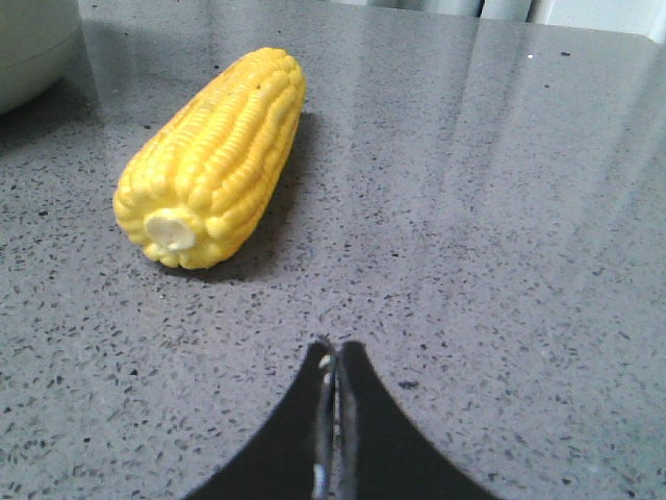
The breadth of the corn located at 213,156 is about 5.0 cm.
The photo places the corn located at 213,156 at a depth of 18.0 cm.
